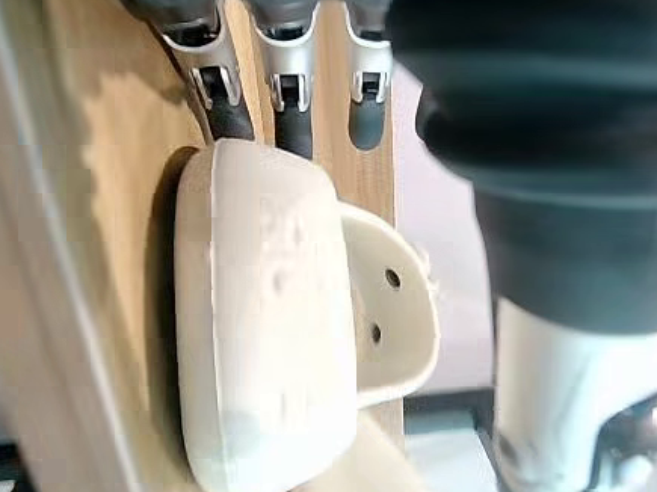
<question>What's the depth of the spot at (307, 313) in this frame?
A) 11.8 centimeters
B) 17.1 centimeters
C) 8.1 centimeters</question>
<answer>C</answer>
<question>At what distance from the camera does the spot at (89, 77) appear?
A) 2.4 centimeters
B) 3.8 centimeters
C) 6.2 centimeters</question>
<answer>C</answer>
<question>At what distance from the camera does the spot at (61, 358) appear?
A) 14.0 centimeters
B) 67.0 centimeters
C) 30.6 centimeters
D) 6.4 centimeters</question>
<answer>D</answer>
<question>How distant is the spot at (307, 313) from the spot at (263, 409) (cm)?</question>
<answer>1.7 centimeters</answer>
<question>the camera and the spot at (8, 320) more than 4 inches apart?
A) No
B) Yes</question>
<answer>A</answer>
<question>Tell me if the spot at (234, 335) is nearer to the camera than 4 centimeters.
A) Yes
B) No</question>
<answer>B</answer>
